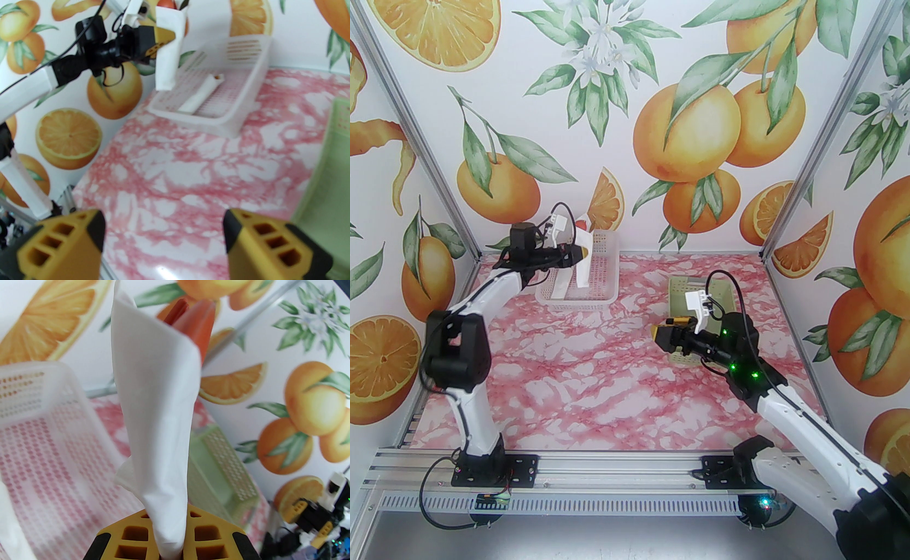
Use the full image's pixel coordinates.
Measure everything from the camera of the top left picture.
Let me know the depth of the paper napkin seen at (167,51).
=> around 305 mm
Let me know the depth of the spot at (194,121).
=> around 356 mm
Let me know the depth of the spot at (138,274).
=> around 289 mm
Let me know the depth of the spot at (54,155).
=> around 669 mm
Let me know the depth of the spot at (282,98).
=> around 368 mm
